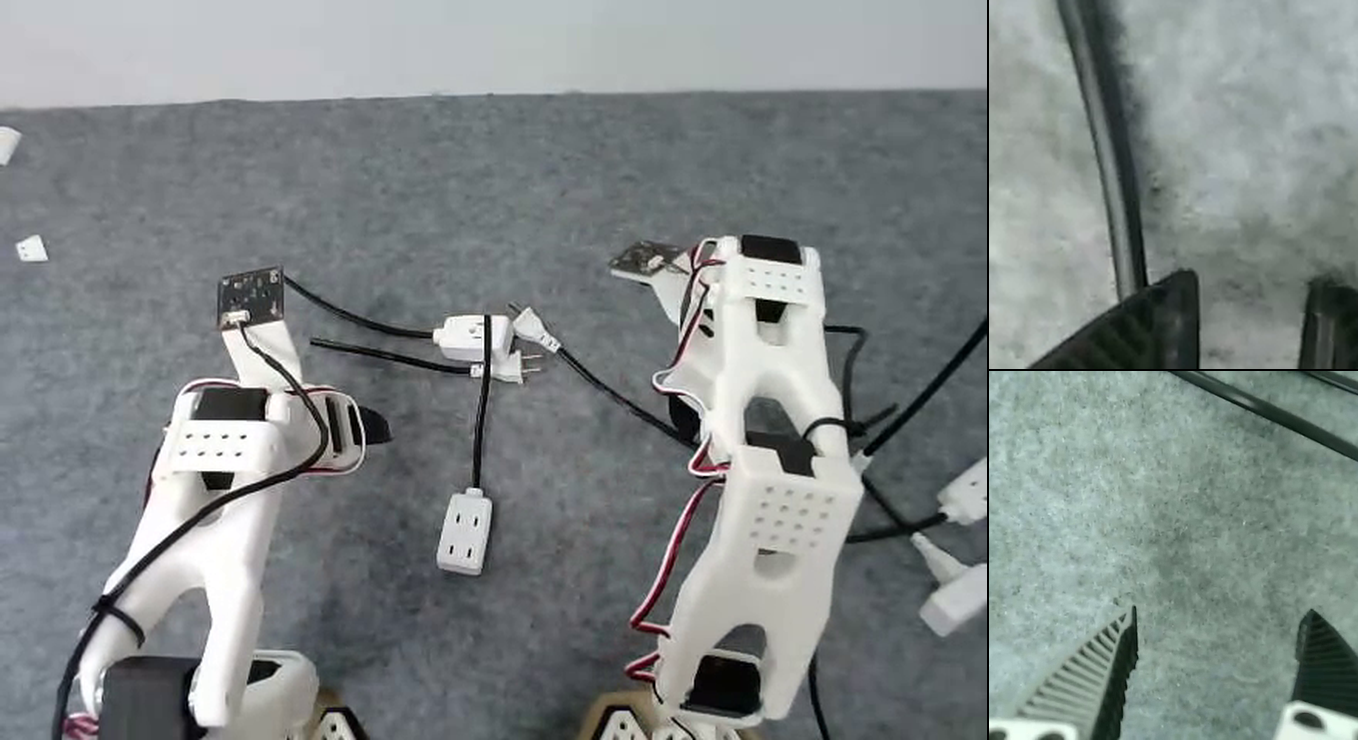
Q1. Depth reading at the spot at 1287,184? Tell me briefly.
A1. Maybe 4.4 inches.

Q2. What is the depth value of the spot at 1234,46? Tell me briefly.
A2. Estimated at 4.0 inches.

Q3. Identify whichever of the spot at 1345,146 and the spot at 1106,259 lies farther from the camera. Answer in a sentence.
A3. That's the spot at 1106,259.

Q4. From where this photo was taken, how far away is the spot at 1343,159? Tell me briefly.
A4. Roughly 4.2 inches.

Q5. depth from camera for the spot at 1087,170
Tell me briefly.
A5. Looks like 4.7 inches.

